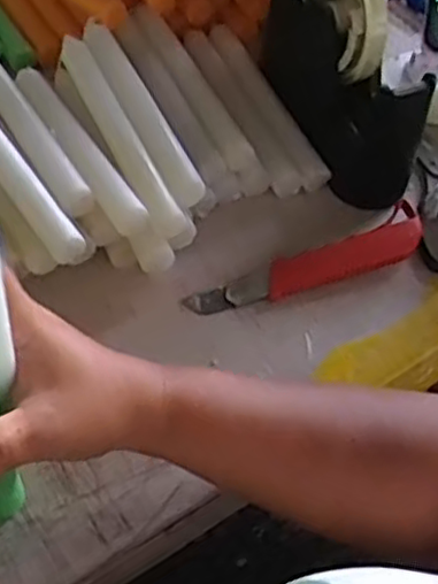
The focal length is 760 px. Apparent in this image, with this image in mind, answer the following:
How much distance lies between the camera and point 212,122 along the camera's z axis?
55.5 cm

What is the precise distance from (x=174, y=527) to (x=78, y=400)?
143 mm

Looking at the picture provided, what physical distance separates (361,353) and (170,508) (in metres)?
0.16

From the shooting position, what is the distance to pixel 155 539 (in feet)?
1.38

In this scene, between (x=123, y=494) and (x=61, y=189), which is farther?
(x=61, y=189)

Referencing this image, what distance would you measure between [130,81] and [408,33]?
28.7cm

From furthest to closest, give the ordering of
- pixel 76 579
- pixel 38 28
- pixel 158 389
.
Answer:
pixel 38 28 > pixel 76 579 > pixel 158 389

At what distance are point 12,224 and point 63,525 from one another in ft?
0.63

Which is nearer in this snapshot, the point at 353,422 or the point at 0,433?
the point at 0,433

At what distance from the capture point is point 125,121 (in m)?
0.53

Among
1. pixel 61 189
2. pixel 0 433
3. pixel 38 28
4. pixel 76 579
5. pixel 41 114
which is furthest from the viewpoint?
pixel 38 28

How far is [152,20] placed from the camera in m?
0.63

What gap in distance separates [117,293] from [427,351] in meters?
0.21

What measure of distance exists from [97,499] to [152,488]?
0.03 metres

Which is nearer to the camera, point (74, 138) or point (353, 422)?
point (353, 422)

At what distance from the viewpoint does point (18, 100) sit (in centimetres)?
55.1

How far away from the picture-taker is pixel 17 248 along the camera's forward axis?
47.8 cm

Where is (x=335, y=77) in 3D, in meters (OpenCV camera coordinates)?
(0.086, -0.160, 0.567)

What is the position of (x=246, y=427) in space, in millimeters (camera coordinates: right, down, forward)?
(13, 64, 359)

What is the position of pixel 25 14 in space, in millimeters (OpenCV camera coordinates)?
(-167, -240, 649)

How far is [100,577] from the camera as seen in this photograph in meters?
0.41

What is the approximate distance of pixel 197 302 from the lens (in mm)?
505

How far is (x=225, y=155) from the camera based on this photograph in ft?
1.78
